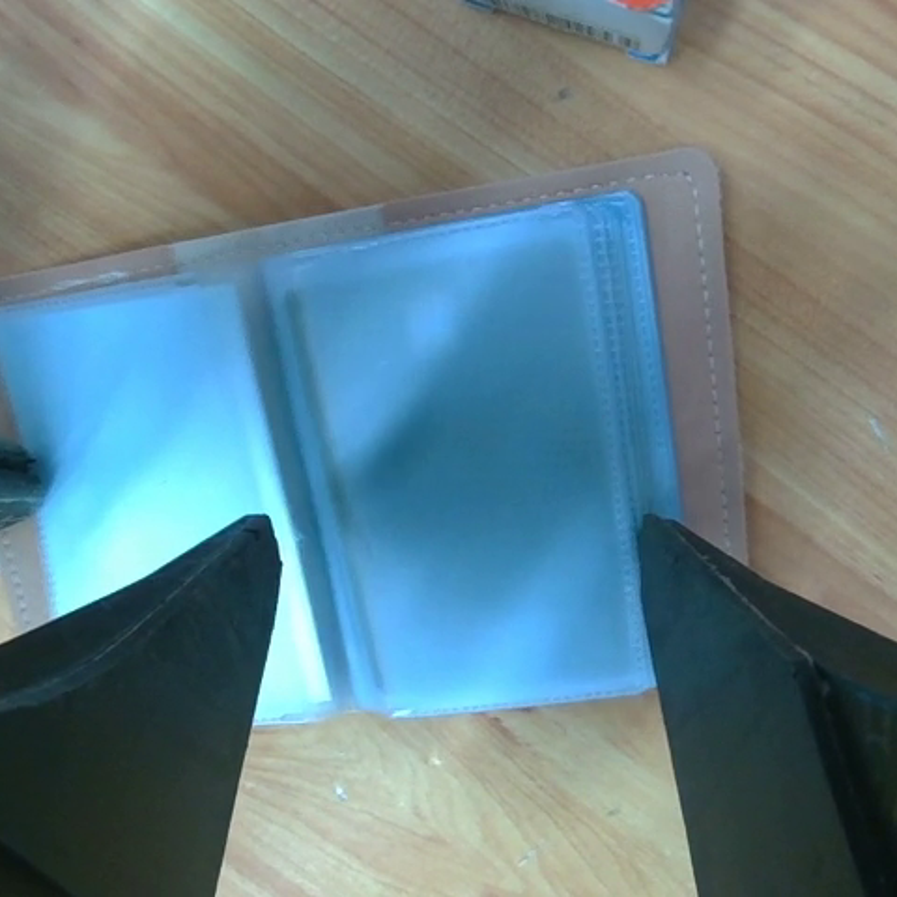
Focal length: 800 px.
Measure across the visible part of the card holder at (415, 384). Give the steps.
Real size ≈ 15.8 cm
Edges: (1, 539), (733, 408)
Apparent size = √((733 - 1)² + (539 - 408)²) = 744 px
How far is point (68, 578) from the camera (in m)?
0.175
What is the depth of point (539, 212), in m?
0.140
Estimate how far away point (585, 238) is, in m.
0.138
